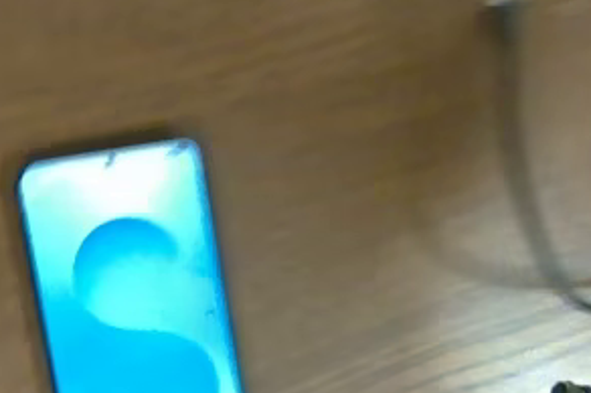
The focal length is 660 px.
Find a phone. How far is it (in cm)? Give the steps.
Location: (126, 266)
Endpoints: (50, 356), (229, 325)
Span in pixels = √((229 − 50)² + (356 − 325)²) = 182 px
Actual span ≈ 7.5 cm
Depth = focal length × actual span ÷ span in pixels = 660 × 7.5 ÷ 182 = 27.2 cm
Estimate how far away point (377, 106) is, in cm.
31.8
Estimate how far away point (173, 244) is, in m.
0.280
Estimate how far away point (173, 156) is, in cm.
28.1
